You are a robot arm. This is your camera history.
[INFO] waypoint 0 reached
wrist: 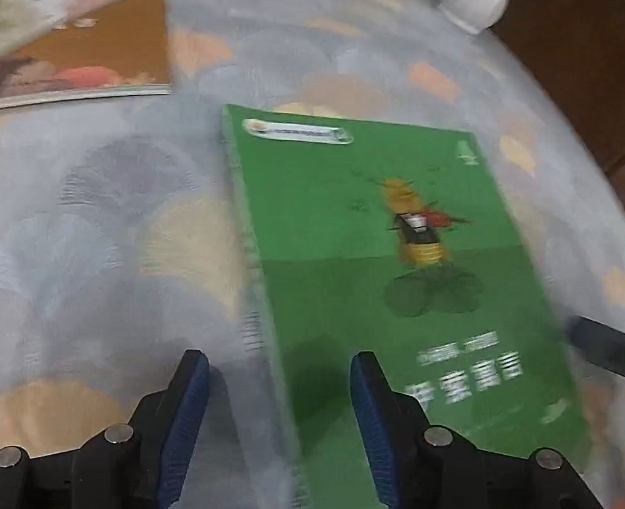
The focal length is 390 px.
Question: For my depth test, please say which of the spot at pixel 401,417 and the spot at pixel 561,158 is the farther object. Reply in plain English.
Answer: The farther one is the spot at pixel 561,158.

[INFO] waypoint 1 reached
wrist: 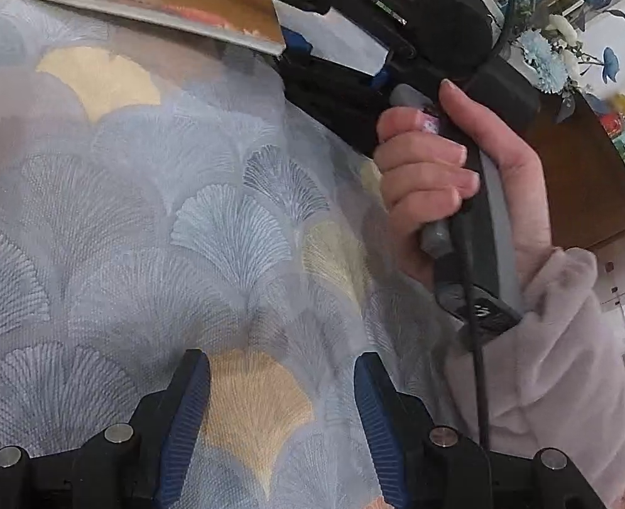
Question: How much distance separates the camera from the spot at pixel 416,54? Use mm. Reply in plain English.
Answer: Depth: 188 millimeters.

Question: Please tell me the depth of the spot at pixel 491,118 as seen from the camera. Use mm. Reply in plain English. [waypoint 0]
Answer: It's roughly 302 millimeters from the lens.

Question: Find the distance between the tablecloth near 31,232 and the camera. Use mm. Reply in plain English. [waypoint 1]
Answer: The tablecloth near 31,232 sits about 94 millimeters away.

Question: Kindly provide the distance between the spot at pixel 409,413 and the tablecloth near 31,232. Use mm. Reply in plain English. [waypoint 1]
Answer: approx 120 millimeters

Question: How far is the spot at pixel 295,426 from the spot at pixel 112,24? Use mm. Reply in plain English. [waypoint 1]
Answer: roughly 205 millimeters

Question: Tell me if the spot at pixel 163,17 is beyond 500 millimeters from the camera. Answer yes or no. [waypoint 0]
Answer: No.

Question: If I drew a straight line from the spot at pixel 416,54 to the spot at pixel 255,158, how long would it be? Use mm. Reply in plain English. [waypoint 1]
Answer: My estimate is 107 millimeters.

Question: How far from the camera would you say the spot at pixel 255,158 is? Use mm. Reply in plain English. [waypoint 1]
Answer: Estimated at 182 millimeters.

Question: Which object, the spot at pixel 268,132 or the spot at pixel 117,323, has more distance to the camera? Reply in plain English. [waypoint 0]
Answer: The spot at pixel 268,132, by depth.

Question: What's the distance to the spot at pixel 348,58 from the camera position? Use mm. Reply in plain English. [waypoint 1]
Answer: Its depth is about 354 millimeters.

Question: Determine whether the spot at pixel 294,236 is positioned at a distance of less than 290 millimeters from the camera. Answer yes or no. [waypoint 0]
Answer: Yes.

